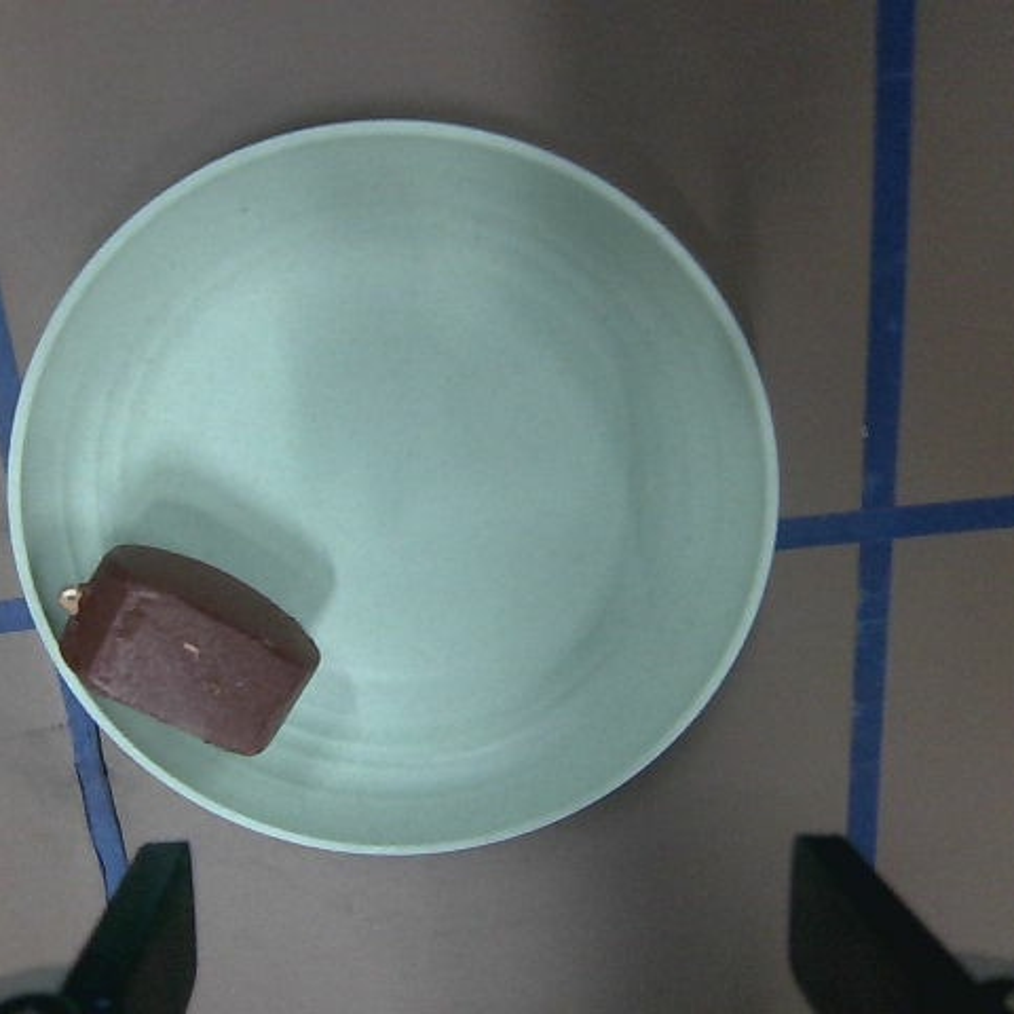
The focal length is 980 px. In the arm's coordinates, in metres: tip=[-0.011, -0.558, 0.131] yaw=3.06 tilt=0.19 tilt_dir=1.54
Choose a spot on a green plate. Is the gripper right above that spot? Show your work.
Green plate: pixel (396, 370)
Spot straight below the gripper: (446, 579)
Error right in the picture ≈ -0.014 m
Error up in the picture ≈ 0.061 m
Picture right, in the arm's axes = (cos(yaw), sin(yaw)) = (cos(3.06), sin(3.06)) = (-0.997, 0.082)
Picture up, in the arm's axes = (-sin(yaw), cos(yaw)) = (-0.082, -0.997)
Move = error right × picture right + error up × picture up = -0.014 × (-0.997, 0.082) + 0.061 × (-0.082, -0.997) = (0.009, -0.062) m
Goal = tip + move = (-0.011, -0.558) + (0.009, -0.062) = (-0.002, -0.620) m
Distance to move = √(0.009² + (-0.062)²) = 0.063 m
Lined up (within 0.02 m)? 0.063 ≥ 0.02, so no
